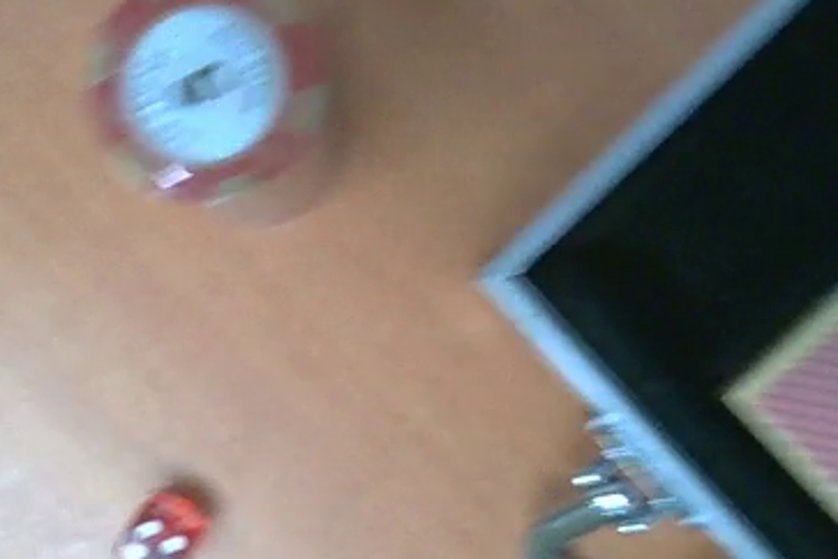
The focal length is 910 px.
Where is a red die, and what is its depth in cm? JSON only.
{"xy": [162, 534], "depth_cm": 21.4}
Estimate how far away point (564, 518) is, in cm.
21.6
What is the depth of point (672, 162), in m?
0.197
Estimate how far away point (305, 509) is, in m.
0.227
